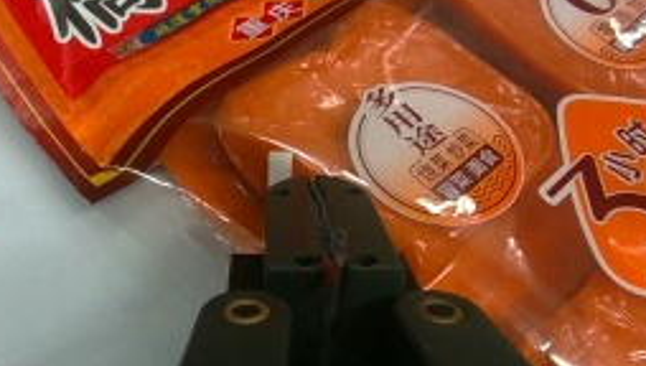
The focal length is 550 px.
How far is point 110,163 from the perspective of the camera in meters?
0.113

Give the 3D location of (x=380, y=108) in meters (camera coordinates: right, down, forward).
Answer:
(0.011, -0.016, 0.118)

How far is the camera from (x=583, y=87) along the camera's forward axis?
13.1 cm

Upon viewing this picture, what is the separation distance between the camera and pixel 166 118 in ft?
0.384

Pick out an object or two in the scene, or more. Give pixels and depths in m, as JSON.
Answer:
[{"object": "packet", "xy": [484, 156], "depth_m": 0.115}]

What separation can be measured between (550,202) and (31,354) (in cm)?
10.4

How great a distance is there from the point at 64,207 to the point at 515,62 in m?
0.105

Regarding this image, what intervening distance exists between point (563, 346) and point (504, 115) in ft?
0.159

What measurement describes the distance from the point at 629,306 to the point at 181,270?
0.083 meters

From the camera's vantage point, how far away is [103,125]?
4.58 inches

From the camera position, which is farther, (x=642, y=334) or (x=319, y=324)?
(x=642, y=334)

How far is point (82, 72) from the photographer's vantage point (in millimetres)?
122

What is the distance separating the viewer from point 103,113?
0.387 ft

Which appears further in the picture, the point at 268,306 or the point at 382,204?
the point at 382,204

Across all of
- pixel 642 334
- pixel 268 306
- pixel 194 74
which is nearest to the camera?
pixel 268 306

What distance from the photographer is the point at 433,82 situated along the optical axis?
4.90 inches

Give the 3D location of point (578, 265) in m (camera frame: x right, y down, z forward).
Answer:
(0.046, 0.015, 0.106)

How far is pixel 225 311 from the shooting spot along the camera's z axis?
6.5cm
